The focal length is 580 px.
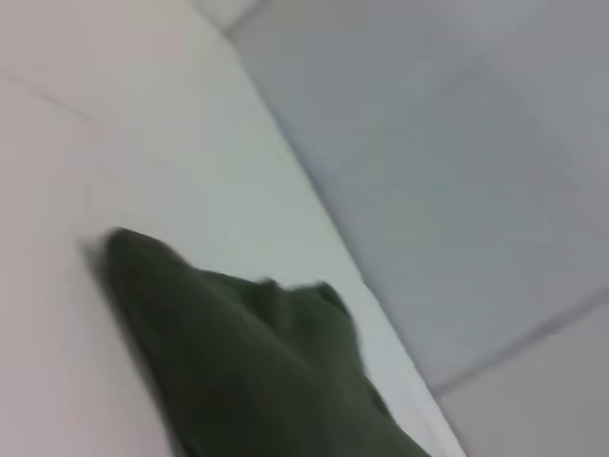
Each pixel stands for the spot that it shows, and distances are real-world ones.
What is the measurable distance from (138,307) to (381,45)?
837 millimetres

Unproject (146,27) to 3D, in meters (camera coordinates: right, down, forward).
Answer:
(-0.185, -0.250, 0.711)

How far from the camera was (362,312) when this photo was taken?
77.3cm

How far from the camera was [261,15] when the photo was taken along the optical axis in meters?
1.140

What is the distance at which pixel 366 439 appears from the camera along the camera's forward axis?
28.6cm

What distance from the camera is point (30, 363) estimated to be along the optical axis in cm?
23.7

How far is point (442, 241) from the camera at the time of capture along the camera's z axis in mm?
893

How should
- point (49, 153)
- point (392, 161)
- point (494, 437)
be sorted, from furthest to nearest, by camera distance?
point (392, 161) > point (494, 437) > point (49, 153)

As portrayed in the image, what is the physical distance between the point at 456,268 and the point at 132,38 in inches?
21.63

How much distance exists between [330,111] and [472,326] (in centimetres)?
44.4

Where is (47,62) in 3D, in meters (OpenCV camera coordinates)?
(-0.180, -0.122, 0.419)

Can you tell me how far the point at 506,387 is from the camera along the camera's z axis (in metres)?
0.806

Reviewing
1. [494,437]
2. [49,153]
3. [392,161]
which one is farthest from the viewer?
[392,161]

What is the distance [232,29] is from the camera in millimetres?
1160

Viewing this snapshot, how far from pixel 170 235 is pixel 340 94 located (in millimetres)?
684

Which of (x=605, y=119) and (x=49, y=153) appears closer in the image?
(x=49, y=153)

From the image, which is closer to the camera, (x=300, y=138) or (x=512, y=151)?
(x=512, y=151)

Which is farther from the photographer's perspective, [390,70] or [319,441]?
[390,70]

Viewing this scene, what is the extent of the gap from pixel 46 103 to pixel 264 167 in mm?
424

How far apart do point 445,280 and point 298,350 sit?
583 millimetres

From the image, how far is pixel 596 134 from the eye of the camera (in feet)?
2.737

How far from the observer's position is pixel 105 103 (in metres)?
0.463

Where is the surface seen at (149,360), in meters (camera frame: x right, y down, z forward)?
(-0.077, 0.066, 0.301)
